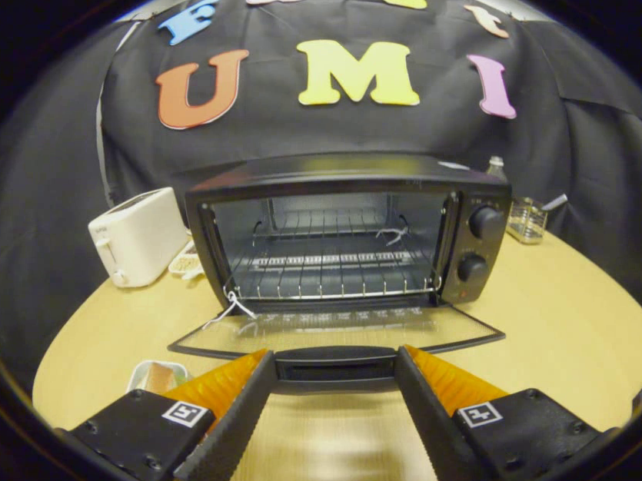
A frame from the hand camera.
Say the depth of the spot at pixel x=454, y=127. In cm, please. 59.8 cm
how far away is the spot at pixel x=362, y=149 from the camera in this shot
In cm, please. 63.1 cm
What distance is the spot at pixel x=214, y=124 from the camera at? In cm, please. 59.4 cm
